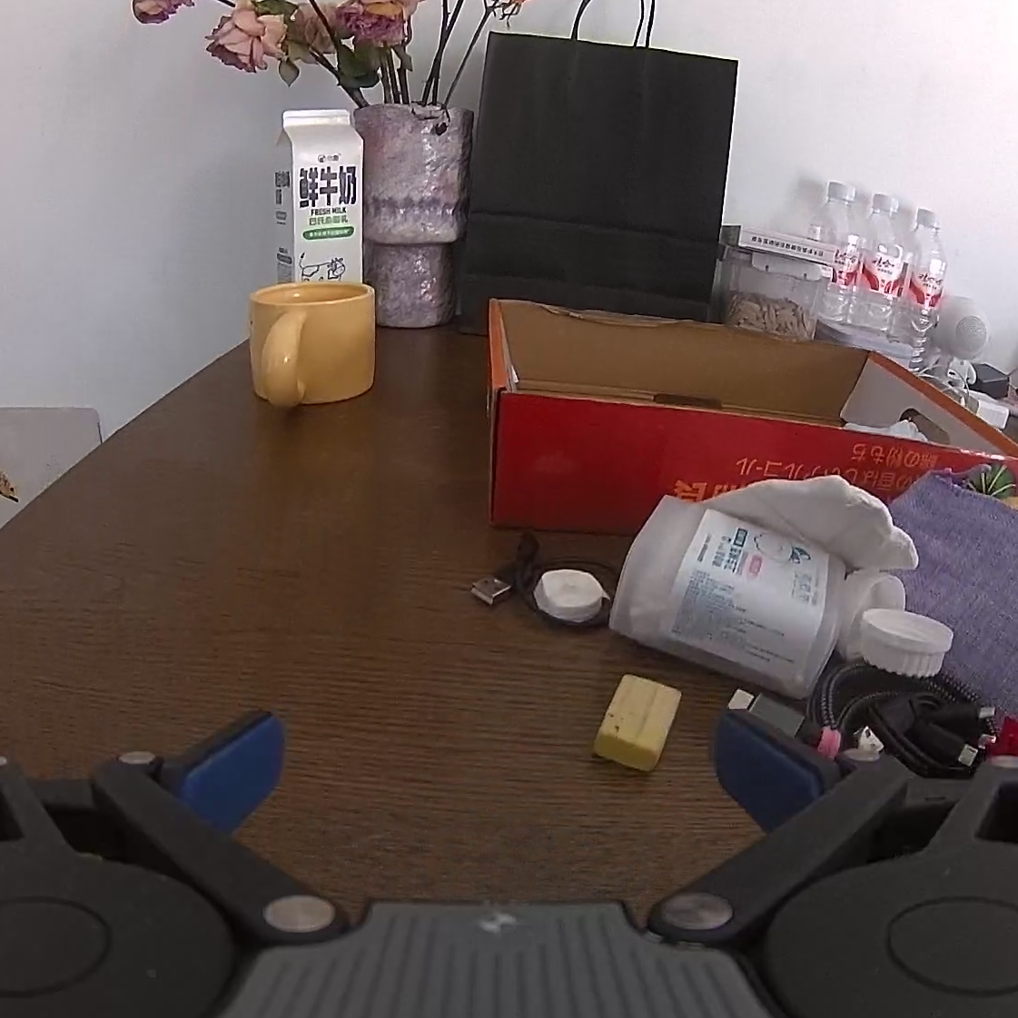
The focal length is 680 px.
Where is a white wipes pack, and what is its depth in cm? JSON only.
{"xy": [732, 593], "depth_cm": 22.9}
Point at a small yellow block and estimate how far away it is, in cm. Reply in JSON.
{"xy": [638, 722], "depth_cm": 21.3}
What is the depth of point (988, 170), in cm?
60.2
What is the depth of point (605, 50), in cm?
53.3
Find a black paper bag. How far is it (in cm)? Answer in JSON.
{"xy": [596, 180], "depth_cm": 59.5}
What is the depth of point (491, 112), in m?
0.568
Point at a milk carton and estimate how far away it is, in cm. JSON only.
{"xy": [323, 193], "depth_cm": 56.4}
